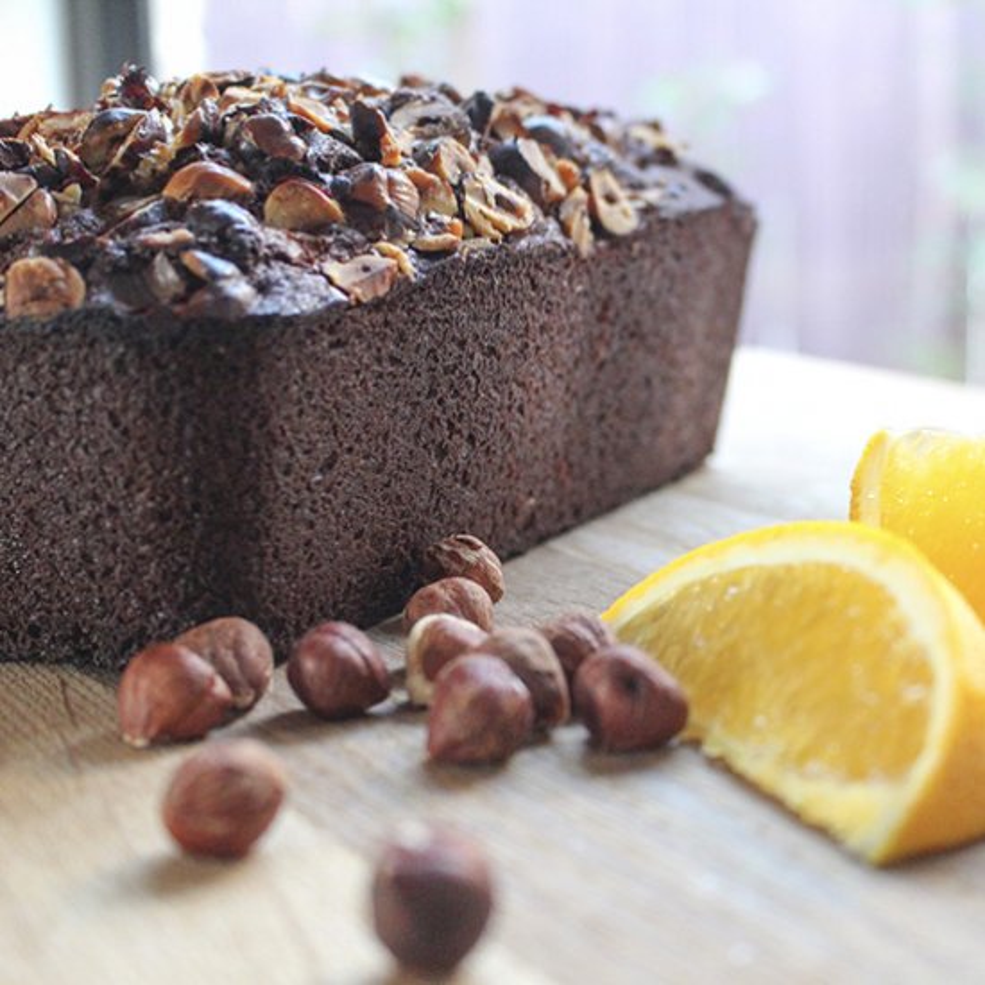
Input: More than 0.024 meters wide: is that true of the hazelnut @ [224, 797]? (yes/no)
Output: no
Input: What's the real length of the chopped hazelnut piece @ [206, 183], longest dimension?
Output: 0.012 meters
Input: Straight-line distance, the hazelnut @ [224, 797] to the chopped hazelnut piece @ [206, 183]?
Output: 0.095 meters
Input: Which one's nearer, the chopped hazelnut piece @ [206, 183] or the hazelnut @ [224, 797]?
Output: the hazelnut
